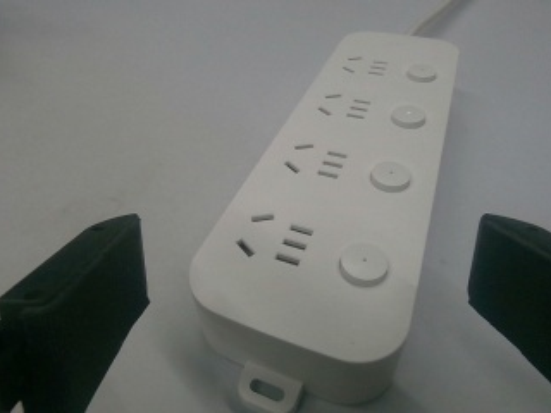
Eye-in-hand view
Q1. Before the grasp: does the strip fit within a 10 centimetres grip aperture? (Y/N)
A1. Y

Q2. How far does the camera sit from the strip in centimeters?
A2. Roughly 13.3 centimetres from the viewpoint.

